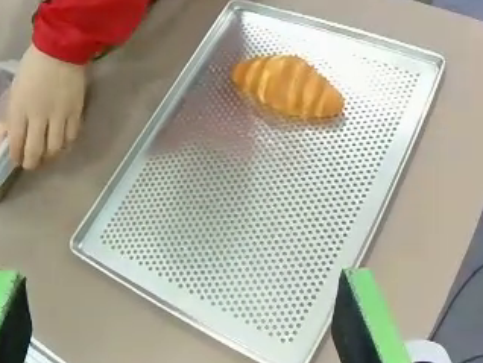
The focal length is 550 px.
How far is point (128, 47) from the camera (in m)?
0.782
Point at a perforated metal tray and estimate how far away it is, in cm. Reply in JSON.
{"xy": [233, 214], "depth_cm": 60.5}
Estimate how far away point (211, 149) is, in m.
0.655
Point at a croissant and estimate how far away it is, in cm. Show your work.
Location: (287, 85)
Edge pixels: (279, 113), (297, 58)
Size in the image = sqrt((297 - 279)**2 + (113 - 58)**2) = 58 px
Actual size ~ 6.7 cm
Depth = focal length * actual size / size in the image = 550 * 6.7 / 58 = 63.5 cm
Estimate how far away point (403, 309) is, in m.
0.499
